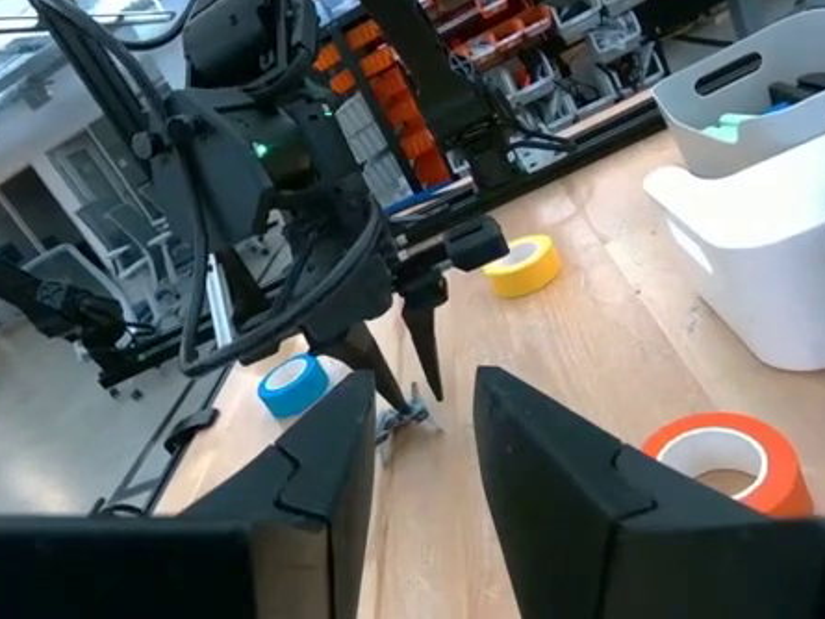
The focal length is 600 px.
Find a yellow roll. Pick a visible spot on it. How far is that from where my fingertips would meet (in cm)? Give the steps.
Where the fingertips would meet: at (421, 390), depth ≈ 10.9 cm
Yellow roll: at (523, 269), depth ≈ 48.9 cm
Ahead = object depth - fingertip depth = 48.9 - 10.9 = 38.0 cm
Right of the fingertips ≈ 12.1 cm
Down from the fingertips ≈ -3.4 cm
Straight-line distance = √(ahead² + right² + down²) = √(38.0² + 12.1² + (-3.4)²) = 40.0 cm
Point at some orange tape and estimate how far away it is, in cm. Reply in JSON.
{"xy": [714, 442], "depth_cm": 26.1}
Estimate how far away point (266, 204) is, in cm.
28.9
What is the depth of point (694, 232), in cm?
29.8
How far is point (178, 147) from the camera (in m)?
0.29
